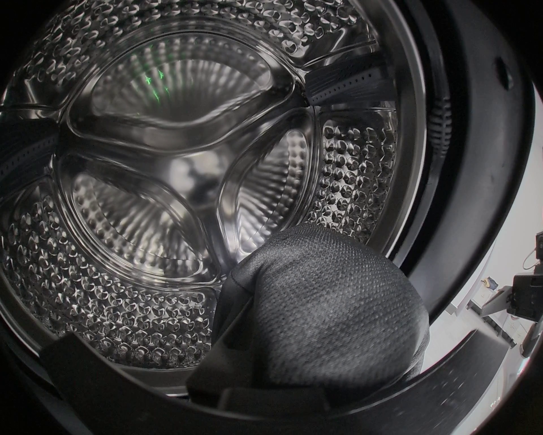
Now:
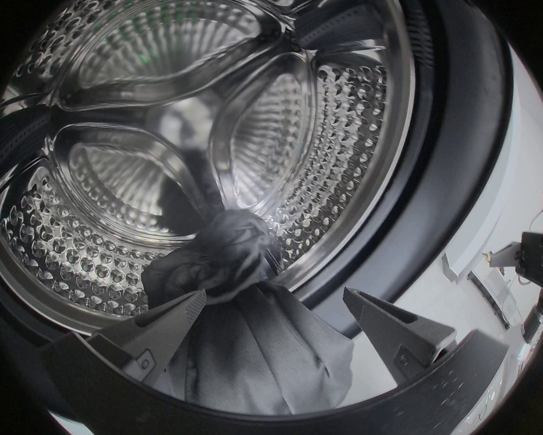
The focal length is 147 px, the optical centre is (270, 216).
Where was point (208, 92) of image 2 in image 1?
[221, 145]
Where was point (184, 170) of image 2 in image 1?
[189, 218]
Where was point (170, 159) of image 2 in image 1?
[175, 207]
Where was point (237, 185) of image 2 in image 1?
[239, 232]
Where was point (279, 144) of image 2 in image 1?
[282, 196]
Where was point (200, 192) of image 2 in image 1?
[202, 239]
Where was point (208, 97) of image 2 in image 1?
[219, 149]
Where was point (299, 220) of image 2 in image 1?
hidden
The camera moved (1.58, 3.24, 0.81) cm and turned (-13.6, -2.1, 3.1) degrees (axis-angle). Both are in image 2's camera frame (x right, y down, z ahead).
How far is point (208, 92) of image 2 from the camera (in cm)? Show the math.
Match in image 1: (221, 145)
Lens distortion: too large to triangulate
Depth by eye ≈ 15.9 cm
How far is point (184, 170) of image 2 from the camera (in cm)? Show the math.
Match in image 1: (189, 218)
Lens distortion: too large to triangulate
Depth by eye ≈ 22.2 cm
